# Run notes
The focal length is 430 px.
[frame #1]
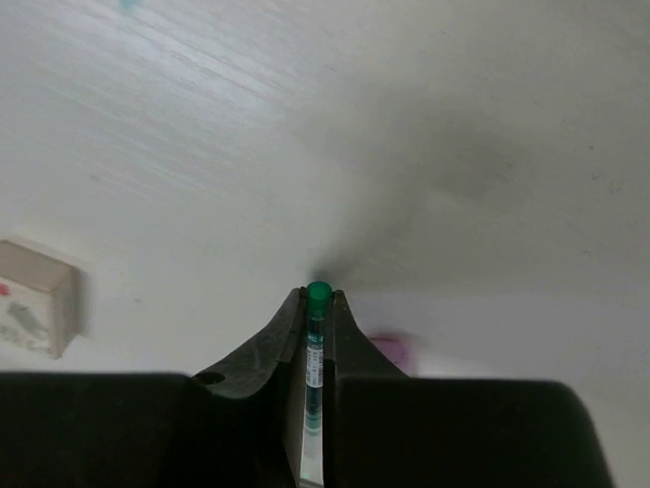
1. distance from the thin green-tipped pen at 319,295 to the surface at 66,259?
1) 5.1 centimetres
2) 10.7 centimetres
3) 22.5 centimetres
2
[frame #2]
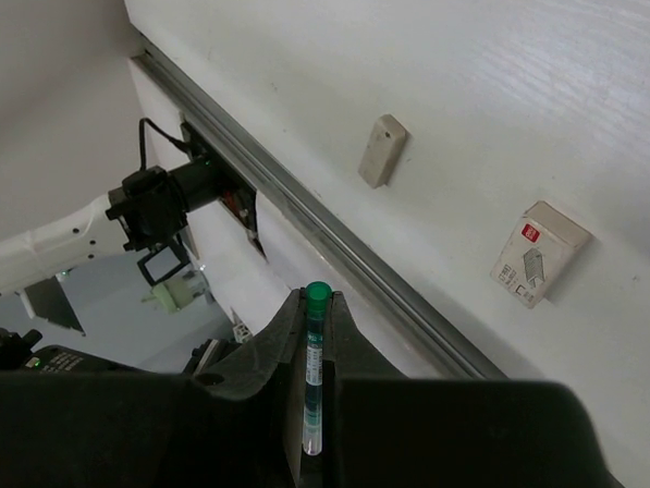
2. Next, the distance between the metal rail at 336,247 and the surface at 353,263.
2.5 centimetres
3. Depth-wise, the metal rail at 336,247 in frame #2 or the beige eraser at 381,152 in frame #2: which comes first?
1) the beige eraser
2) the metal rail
1
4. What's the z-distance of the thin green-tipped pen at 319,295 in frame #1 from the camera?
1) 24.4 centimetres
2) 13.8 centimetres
2
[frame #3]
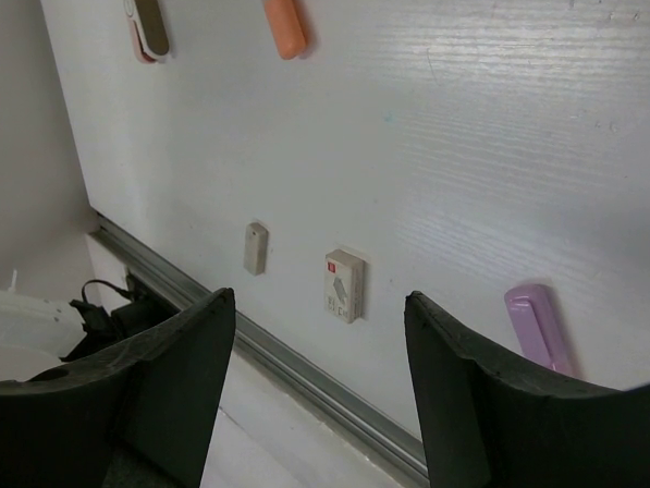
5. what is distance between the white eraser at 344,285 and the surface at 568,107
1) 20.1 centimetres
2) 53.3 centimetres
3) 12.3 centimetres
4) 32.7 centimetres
1
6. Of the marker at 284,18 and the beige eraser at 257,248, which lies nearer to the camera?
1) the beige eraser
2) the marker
2
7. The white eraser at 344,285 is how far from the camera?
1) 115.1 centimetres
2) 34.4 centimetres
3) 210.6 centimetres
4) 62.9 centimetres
2
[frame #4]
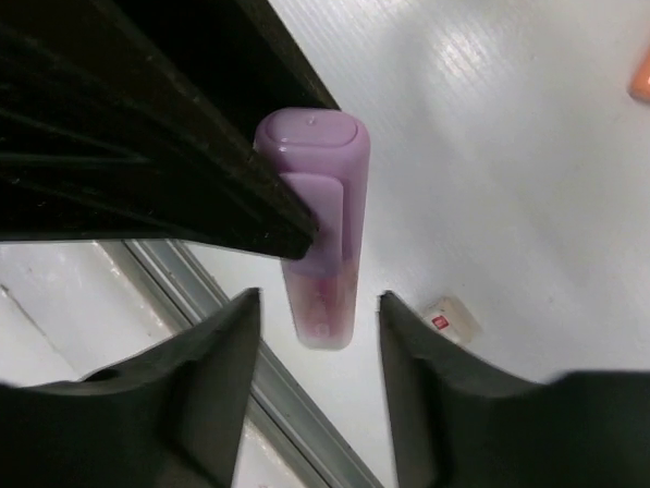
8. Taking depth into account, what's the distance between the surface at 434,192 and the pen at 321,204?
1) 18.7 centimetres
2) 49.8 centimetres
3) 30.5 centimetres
1
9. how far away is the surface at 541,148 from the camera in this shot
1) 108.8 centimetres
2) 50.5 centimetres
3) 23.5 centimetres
3
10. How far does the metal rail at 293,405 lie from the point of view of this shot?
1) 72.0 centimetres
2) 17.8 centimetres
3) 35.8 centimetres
3
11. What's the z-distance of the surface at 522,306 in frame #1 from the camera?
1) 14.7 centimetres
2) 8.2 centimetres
1
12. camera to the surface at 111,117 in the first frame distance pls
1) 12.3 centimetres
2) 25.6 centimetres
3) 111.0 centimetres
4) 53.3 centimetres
1
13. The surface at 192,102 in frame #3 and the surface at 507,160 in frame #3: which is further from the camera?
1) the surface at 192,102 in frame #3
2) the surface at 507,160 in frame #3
1
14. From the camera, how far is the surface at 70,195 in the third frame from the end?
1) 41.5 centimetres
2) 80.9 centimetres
2
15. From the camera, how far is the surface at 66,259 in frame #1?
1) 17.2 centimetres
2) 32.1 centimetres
1
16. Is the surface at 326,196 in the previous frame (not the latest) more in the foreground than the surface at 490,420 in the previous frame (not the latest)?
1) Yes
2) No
2
